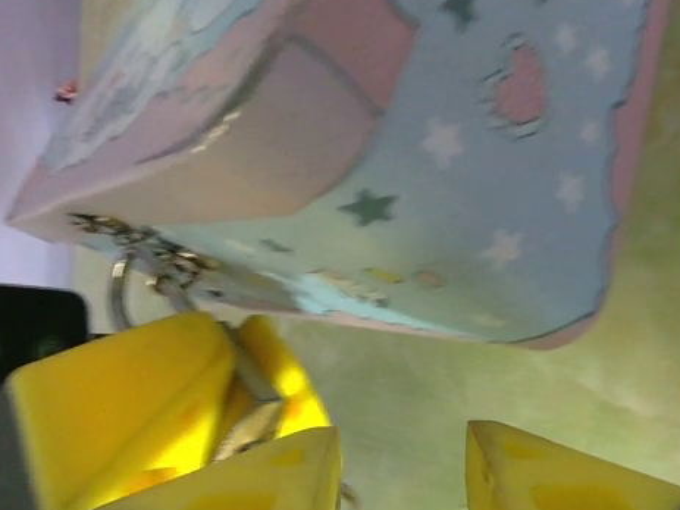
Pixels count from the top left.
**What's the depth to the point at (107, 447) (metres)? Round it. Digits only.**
0.10

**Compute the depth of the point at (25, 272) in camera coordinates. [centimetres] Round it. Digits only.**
72

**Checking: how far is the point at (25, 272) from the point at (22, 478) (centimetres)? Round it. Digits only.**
70

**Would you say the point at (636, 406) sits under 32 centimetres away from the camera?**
yes

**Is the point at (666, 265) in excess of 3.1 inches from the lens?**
yes

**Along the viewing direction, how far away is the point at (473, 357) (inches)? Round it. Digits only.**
7

